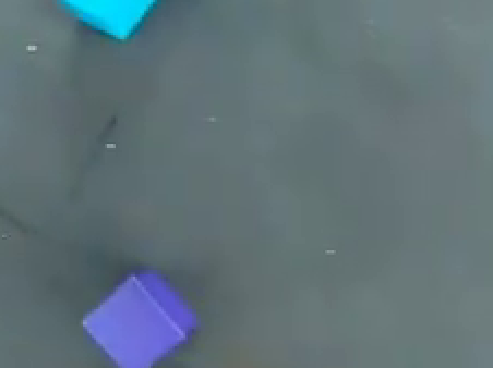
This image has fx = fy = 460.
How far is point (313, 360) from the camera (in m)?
0.199
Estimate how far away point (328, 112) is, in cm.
19.4
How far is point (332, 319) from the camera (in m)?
0.198
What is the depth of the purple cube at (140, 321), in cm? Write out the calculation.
Actual size ≈ 3.1 cm
Opposite edges: (114, 292), (168, 352)
Apparent size = √((168 − 114)² + (352 − 292)²) = 81 px
Depth = focal length × actual size ÷ apparent size = 460 × 3.1 ÷ 81 = 17.6 cm
